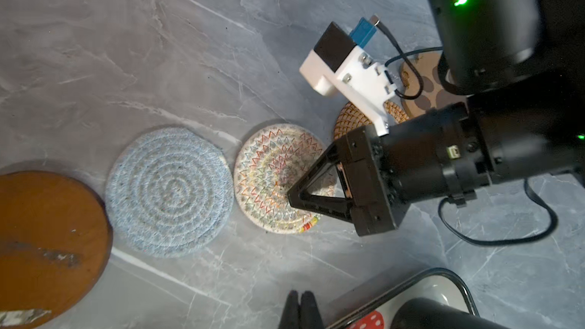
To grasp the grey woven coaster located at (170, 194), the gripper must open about 10.5 cm.
